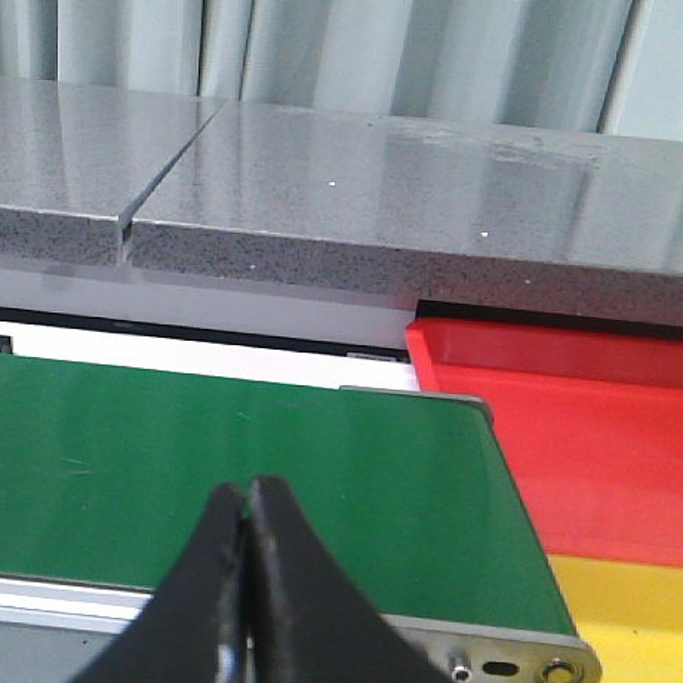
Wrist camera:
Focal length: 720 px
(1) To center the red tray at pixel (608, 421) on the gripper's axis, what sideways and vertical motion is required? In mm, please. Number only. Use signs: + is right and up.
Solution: (243, -152)
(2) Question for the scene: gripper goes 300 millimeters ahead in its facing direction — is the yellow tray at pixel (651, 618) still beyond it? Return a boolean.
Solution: false
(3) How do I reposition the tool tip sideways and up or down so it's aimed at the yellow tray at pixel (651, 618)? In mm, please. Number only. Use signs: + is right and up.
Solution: (179, -159)
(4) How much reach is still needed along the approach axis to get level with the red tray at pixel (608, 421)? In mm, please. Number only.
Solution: 338
